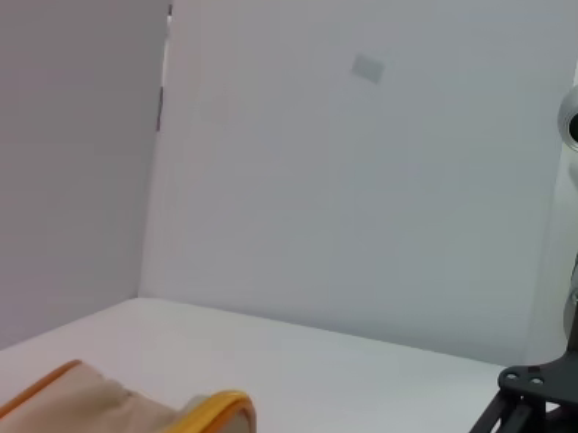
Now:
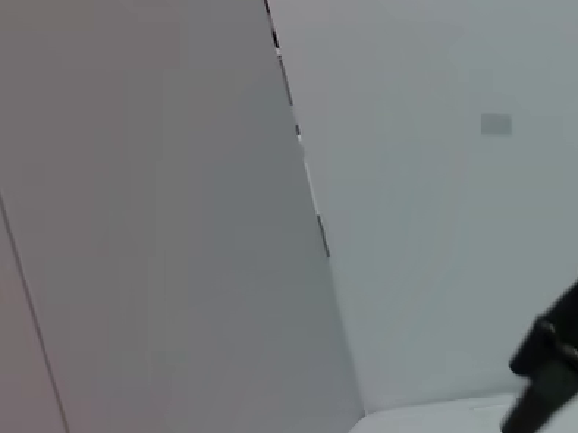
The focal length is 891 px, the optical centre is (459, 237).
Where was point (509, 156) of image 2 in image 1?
[369, 104]
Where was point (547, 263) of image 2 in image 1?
[367, 217]
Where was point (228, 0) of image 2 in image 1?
out of view
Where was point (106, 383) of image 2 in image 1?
out of view
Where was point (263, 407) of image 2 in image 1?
[33, 248]
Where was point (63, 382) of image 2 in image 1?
out of view
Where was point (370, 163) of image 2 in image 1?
[232, 59]
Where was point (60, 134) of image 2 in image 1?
out of view
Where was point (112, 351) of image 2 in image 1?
out of view
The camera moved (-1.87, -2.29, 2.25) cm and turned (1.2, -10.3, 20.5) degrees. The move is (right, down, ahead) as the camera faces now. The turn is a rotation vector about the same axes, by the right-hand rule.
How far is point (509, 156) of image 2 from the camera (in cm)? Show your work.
In image 1: (369, 104)
Lens distortion: small
Without the rotation = (369, 104) rotated by (-1.2, 10.3, -20.5) degrees = (489, 135)
Disparity in y = 135 - 156 = -21 px
Pixels from centre = 135 - 237 = -102 px
Depth = (focal length · move down - pixels from centre · move ahead) / disparity = (891 · (-2.29) - (-102) · 2.25) / (-21) = (-2040.39 - (-229.5)) / (-21) = -1810.89 / (-21) = 86.2 cm
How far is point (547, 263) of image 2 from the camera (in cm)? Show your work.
In image 1: (367, 217)
Lens distortion: small
Without the rotation = (367, 217) rotated by (-1.2, 10.3, -20.5) degrees = (526, 240)
Disparity in y = 240 - 263 = -23 px
Pixels from centre = 240 - 237 = 3 px
Depth = (focal length · move down - pixels from centre · move ahead) / disparity = (891 · (-2.29) - 3 · 2.25) / (-23) = (-2040.39 - 6.75) / (-23) = -2047.14 / (-23) = 89.0 cm
